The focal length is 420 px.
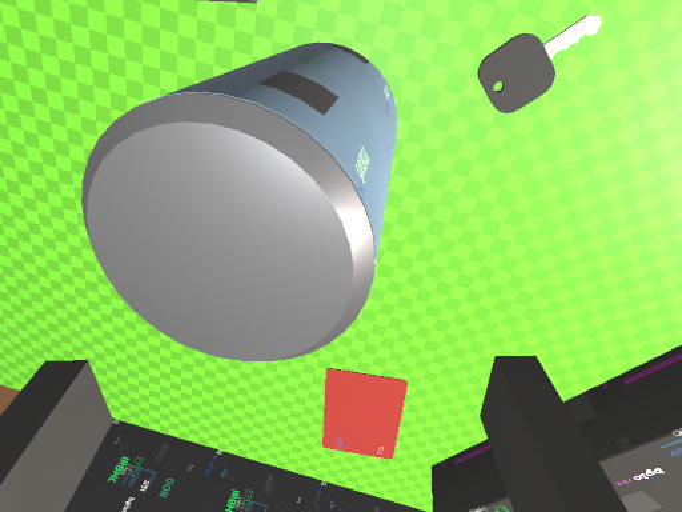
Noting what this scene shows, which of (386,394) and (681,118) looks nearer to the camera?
(681,118)

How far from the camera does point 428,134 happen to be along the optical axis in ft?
0.612

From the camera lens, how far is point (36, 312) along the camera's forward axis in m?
0.291

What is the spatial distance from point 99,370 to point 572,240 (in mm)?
328

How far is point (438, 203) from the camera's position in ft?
0.665

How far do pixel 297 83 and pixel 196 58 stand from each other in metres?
0.115

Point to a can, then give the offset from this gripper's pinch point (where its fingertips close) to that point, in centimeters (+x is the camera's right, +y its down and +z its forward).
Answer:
(248, 203), offset (-0.7, -4.2, -2.3)

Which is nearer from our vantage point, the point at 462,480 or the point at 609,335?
the point at 609,335

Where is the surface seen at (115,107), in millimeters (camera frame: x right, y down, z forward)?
(-111, -73, 203)

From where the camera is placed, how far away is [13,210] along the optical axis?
0.246 meters

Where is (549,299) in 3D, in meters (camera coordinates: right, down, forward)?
(0.111, 0.023, 0.221)

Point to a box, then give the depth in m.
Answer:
(616, 431), 0.220 m

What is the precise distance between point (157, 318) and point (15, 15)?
18.4 cm

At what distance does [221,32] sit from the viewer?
17.8 centimetres

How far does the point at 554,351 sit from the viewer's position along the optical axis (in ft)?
0.780

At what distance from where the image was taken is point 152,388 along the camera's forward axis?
1.033 feet

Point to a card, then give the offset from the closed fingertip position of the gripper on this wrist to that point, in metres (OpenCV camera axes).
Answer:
[362,412], offset (0.027, 0.077, 0.187)

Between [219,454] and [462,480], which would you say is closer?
[462,480]

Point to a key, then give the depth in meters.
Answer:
(528,66), 0.164 meters

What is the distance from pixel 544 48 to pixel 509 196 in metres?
0.063

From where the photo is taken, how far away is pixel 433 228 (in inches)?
8.27
